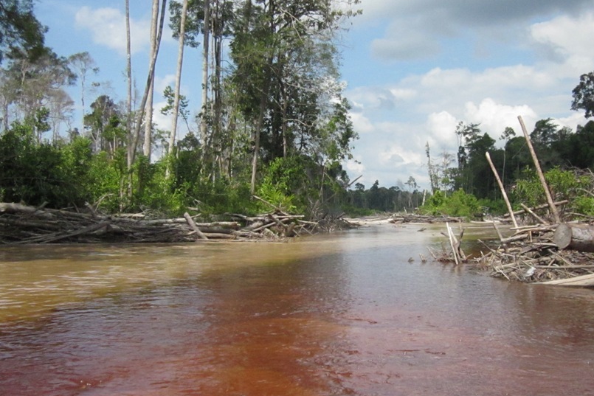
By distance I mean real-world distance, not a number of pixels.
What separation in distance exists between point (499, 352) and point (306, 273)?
16.4 feet

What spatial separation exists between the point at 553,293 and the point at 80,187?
14.0 metres

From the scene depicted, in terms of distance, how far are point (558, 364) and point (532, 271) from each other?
475 centimetres

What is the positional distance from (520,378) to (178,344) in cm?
266

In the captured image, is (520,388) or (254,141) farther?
(254,141)

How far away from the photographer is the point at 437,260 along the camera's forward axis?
11012 millimetres

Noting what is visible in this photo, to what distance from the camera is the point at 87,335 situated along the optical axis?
4327 millimetres

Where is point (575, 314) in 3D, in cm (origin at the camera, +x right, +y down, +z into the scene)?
(321, 134, 571)

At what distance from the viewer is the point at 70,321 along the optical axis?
4848 mm

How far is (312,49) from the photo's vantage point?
80.5 ft

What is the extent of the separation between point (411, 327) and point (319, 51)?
2150 centimetres

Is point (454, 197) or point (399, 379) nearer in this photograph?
point (399, 379)

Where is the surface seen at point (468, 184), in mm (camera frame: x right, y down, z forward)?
(21533, -1667, 62210)

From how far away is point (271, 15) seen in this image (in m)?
25.8

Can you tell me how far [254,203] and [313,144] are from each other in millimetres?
6367

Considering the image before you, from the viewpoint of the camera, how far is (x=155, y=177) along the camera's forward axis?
21067mm

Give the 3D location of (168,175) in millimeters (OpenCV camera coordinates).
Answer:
(-5588, -962, 21160)

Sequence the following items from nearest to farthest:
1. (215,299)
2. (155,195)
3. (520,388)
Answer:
(520,388) < (215,299) < (155,195)

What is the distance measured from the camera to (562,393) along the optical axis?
3.20 m

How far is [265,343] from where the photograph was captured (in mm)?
4203

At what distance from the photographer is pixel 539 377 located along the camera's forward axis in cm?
350

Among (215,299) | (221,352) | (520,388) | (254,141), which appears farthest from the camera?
(254,141)

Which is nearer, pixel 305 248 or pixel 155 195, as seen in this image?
pixel 305 248
